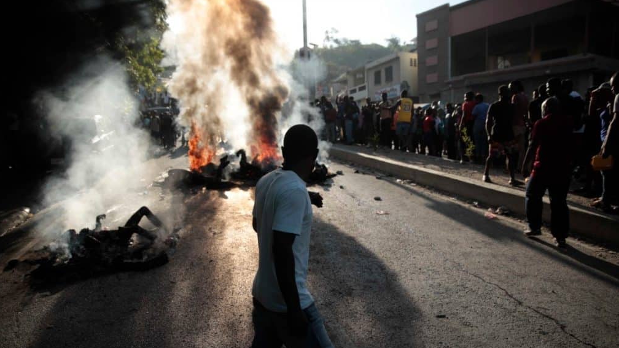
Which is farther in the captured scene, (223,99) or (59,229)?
(223,99)

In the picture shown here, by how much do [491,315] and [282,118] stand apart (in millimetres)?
11626

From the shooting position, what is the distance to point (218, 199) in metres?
8.13

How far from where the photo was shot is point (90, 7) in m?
11.6

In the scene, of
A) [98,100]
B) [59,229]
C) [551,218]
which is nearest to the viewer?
[551,218]

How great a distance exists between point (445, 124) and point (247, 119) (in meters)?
5.86

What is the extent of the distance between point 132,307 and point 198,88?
1016cm

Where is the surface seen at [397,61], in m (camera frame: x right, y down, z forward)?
(8.26, -10.66, 39.19)

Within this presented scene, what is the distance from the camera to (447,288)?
3.83 meters

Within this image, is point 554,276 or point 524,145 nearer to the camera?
point 554,276

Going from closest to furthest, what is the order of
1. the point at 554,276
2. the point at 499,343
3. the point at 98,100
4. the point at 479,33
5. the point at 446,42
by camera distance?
the point at 499,343 → the point at 554,276 → the point at 98,100 → the point at 479,33 → the point at 446,42

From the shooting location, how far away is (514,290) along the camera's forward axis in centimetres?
377

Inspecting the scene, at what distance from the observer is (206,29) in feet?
40.2

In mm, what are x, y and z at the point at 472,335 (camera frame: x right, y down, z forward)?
(1193, 1182, 3033)

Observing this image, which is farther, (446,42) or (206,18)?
(446,42)

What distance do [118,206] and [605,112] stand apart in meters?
8.26

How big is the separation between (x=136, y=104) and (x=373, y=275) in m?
27.4

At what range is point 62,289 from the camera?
4.20 m

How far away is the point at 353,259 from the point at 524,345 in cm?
201

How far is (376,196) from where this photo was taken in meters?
7.99

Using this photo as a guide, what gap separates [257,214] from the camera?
6.55 ft

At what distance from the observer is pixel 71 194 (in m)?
9.49

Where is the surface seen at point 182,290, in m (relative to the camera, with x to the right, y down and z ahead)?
(-1.22, 1.12, 3.98)
